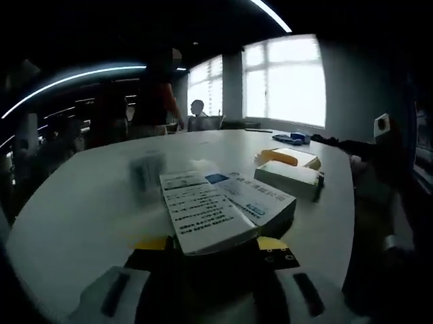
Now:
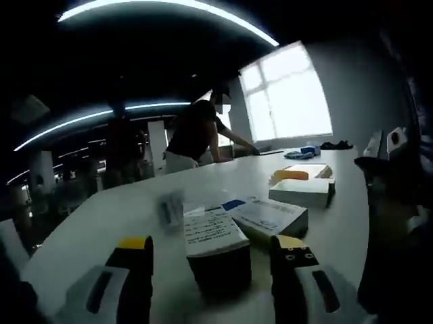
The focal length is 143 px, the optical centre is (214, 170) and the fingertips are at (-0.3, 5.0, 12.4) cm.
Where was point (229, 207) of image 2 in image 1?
[212, 181]
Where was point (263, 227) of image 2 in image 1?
[249, 212]
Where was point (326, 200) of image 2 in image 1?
[314, 193]
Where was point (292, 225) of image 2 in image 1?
[281, 213]
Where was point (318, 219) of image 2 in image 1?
[305, 209]
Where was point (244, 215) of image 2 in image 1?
[228, 194]
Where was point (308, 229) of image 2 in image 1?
[294, 220]
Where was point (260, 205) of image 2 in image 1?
[245, 185]
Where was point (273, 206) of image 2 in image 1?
[260, 188]
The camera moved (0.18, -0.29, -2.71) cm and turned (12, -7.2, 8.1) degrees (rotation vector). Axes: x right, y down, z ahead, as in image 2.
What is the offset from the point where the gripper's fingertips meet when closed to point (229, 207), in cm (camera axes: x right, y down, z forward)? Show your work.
Match in image 1: (212, 181)
Lens distortion: small
Corrected for the turn = (212, 181) rotated by (-12, 7.2, -8.1) degrees = (234, 211)
Shift in x = 234 - 229 = 5 px, too small to triangulate
Depth by eye ≈ 21.9 cm
Right of the camera ≈ 2.4 cm
Down from the camera ≈ 5.8 cm
Offset = (right, down, depth) - fingertips = (2.4, 5.8, 21.9) - (-0.3, 5.0, 12.4) = (2.7, 0.8, 9.5) cm
Between the fingers? no
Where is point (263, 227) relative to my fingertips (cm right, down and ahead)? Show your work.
Match in image 1: (249, 212)
Lens distortion: too large to triangulate
Depth by eye ≈ 14.7 cm
Right of the camera ≈ 5.6 cm
Down from the camera ≈ 6.4 cm
Offset = (right, down, depth) - fingertips = (5.6, 6.4, 14.7) - (-0.3, 5.0, 12.4) = (5.9, 1.4, 2.3) cm
Between the fingers? no
